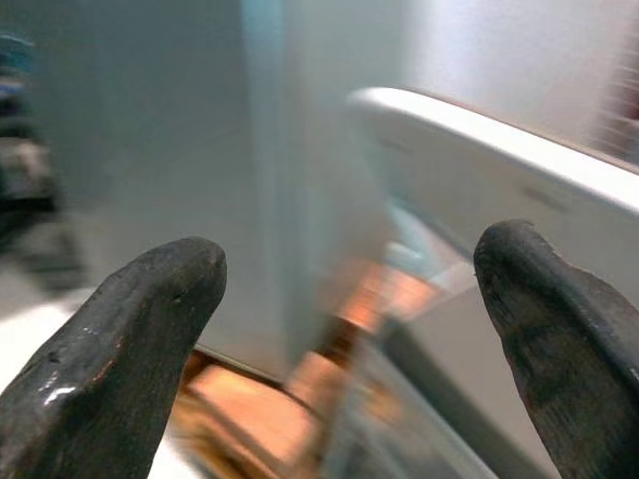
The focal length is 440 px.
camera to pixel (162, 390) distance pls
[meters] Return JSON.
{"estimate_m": 0.074}
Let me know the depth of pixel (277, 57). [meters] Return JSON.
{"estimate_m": 0.419}
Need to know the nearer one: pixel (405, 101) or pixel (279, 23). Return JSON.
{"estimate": "pixel (405, 101)"}
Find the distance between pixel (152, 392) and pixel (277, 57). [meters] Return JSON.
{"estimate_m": 0.403}
